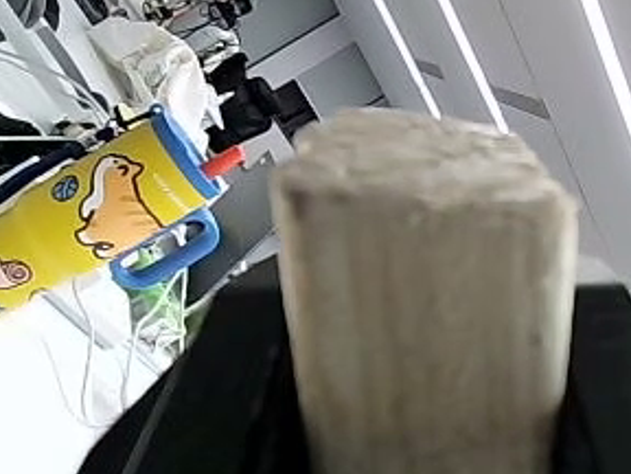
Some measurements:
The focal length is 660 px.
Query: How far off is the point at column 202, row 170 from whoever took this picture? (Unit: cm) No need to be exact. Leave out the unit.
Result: 57
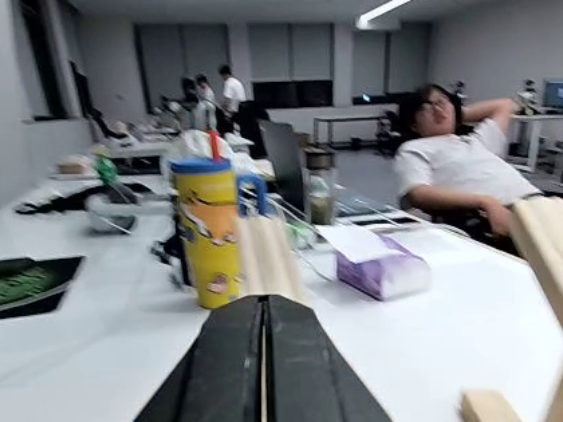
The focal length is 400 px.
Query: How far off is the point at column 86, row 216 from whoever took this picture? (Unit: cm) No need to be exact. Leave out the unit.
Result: 115
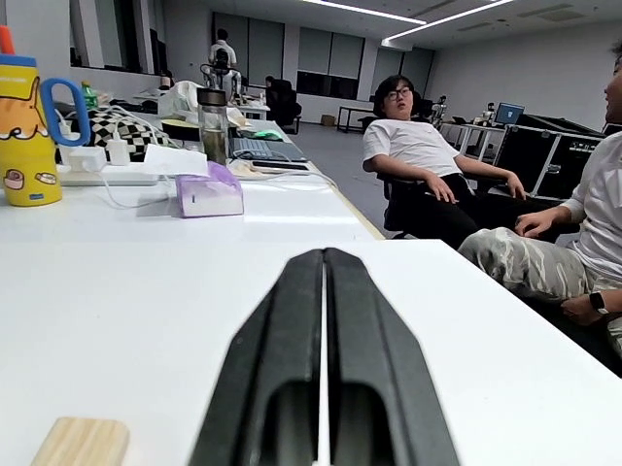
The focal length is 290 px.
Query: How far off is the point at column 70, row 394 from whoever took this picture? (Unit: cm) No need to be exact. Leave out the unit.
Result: 19
